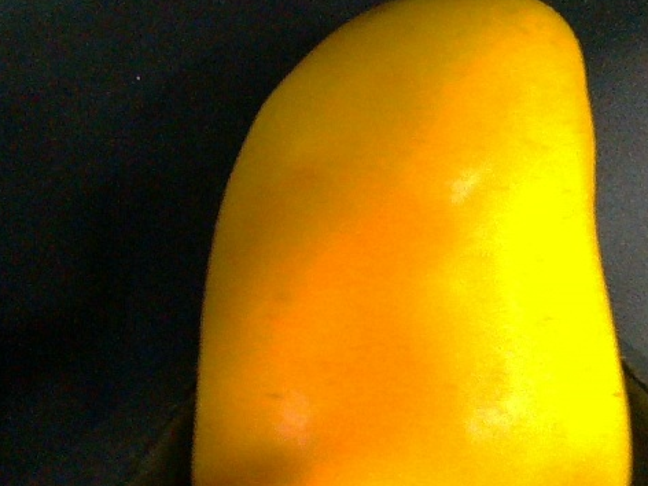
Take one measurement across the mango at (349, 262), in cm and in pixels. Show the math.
Actual size ≈ 5.3 cm
Edge pixels: (209, 262), (600, 262)
Size in pixels = 600 − 209 = 391 px
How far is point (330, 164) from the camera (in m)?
0.067
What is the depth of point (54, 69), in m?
0.122
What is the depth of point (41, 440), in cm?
11.4
